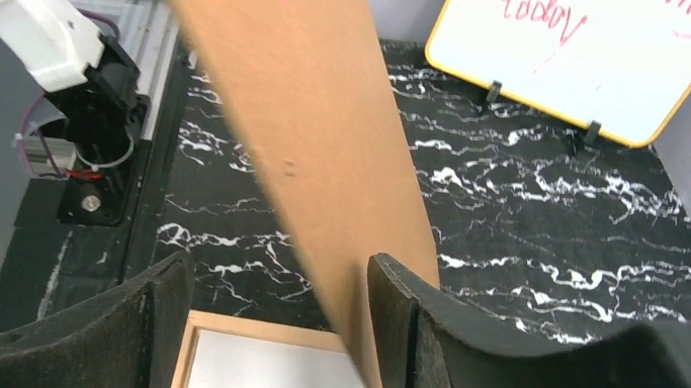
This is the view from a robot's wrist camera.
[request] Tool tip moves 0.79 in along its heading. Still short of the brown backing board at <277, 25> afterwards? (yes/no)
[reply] Yes.
